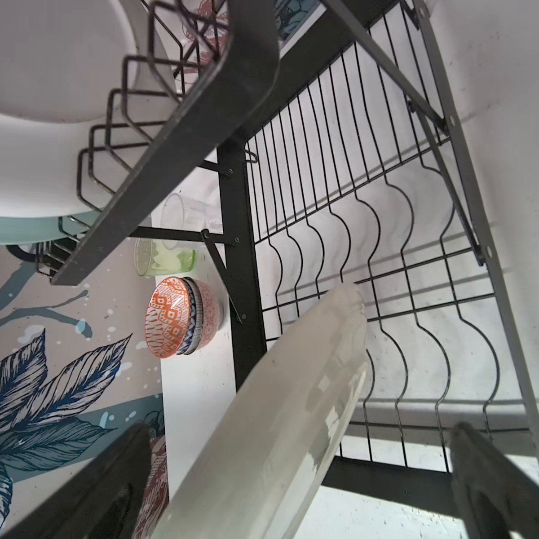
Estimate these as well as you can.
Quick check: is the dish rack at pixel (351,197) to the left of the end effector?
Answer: No
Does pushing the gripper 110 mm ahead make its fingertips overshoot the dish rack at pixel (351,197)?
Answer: No
